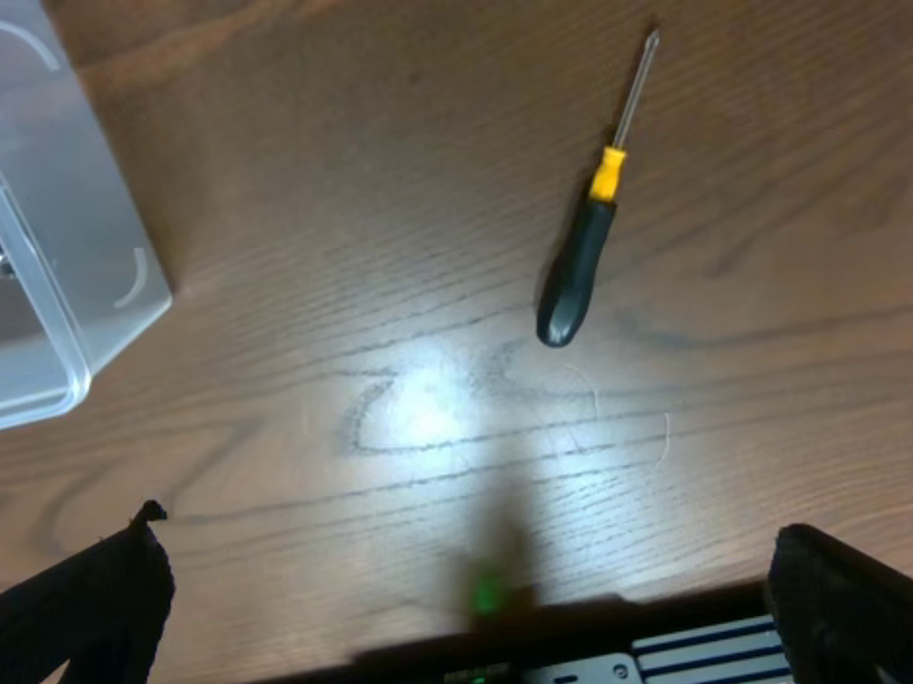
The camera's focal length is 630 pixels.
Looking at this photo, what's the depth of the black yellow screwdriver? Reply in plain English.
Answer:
Relative to the camera, the black yellow screwdriver sits at a depth of 30.5cm.
